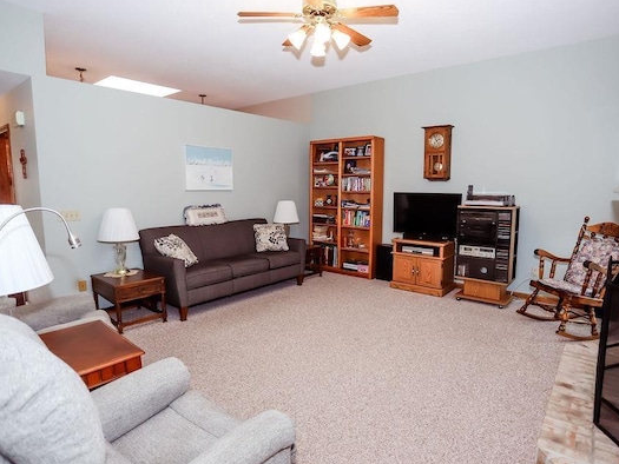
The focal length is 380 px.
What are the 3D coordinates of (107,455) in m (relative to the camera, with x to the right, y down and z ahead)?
(-0.55, 0.61, 1.07)

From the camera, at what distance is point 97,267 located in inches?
168

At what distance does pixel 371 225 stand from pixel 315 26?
3051 millimetres

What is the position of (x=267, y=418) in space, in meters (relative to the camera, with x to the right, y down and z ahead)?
(-0.14, 0.62, 1.28)

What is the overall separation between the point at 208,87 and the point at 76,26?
229 cm

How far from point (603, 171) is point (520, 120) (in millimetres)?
1016

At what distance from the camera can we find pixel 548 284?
11.5ft

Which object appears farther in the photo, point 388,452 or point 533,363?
point 533,363

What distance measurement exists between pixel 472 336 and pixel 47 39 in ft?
16.9

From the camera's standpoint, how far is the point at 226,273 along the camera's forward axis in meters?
4.26

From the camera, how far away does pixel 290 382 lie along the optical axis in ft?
8.71

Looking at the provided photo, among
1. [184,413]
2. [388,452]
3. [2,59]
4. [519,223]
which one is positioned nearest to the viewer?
[184,413]

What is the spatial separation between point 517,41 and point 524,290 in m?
2.75

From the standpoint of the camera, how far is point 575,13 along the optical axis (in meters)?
3.25

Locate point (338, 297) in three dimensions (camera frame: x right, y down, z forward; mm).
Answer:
(363, 794, 4633)

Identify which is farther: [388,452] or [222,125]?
[222,125]

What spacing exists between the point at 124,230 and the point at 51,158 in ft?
3.14

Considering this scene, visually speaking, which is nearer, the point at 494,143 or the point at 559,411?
the point at 559,411

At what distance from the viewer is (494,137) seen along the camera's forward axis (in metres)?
4.52

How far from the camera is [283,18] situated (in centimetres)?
316

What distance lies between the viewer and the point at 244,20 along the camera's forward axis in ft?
11.8

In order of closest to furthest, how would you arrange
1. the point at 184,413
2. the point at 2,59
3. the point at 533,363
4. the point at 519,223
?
the point at 184,413 → the point at 533,363 → the point at 2,59 → the point at 519,223

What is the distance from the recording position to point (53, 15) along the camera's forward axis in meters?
3.61
